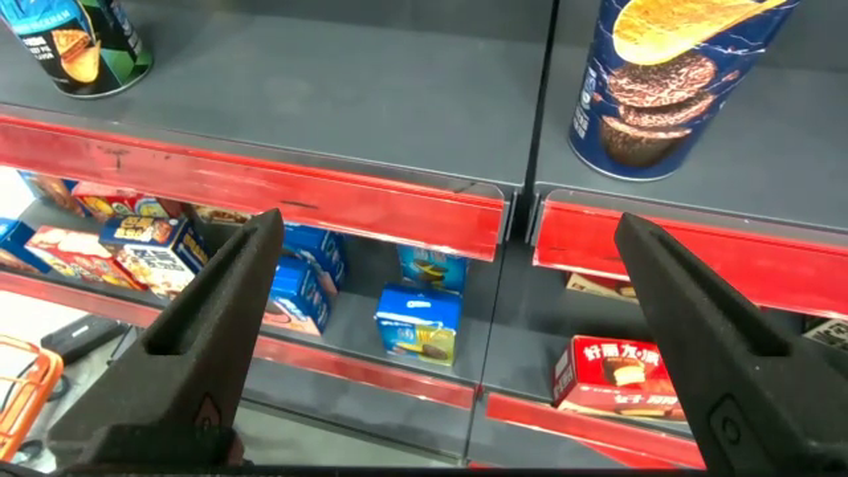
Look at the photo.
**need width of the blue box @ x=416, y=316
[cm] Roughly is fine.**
around 10 centimetres

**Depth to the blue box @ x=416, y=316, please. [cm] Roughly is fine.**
around 51 centimetres

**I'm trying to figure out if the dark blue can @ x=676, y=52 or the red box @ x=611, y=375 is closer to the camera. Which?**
the dark blue can

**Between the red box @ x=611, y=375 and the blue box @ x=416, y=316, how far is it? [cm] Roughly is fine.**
around 23 centimetres

